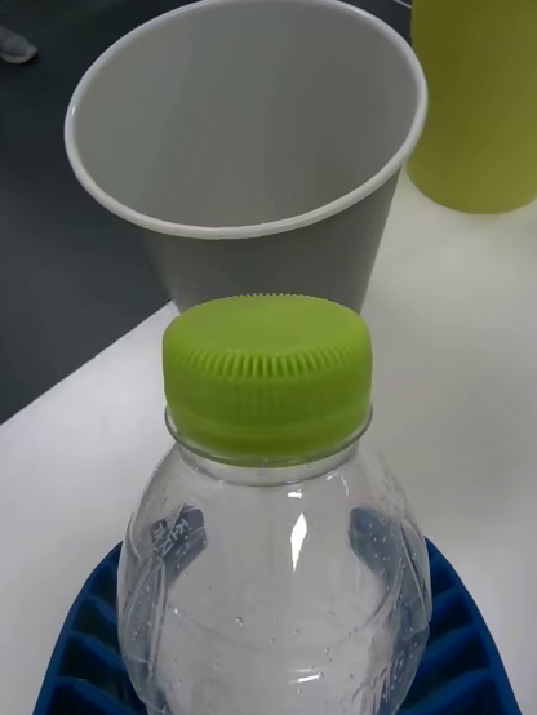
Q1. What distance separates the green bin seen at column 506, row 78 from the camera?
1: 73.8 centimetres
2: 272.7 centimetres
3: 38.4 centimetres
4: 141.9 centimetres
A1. 3

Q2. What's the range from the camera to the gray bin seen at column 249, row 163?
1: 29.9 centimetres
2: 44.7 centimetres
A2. 2

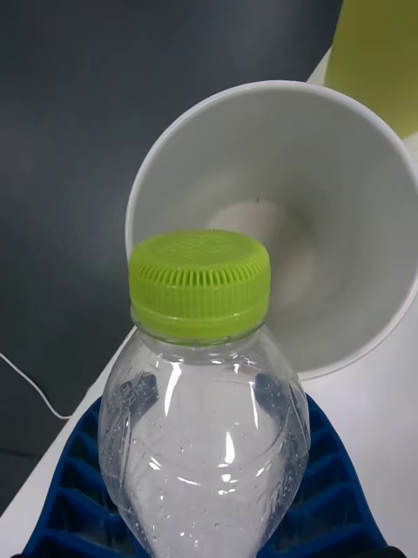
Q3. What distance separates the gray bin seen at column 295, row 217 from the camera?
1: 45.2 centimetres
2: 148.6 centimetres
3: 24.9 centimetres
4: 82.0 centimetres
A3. 1

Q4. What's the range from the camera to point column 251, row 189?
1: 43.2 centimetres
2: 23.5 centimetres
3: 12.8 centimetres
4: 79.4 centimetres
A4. 1

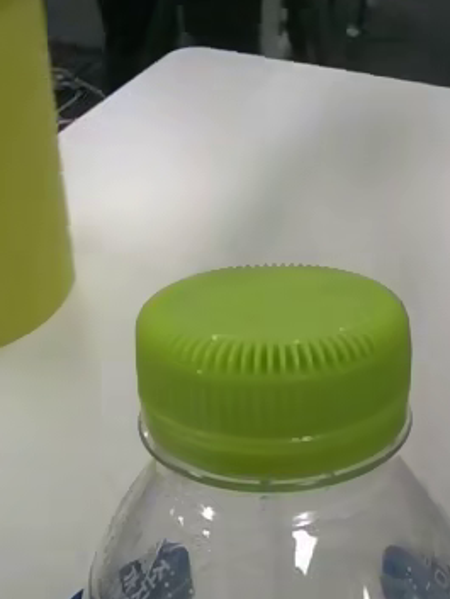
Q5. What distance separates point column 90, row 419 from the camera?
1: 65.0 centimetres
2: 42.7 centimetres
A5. 2

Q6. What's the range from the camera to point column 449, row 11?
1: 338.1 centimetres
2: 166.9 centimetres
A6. 1

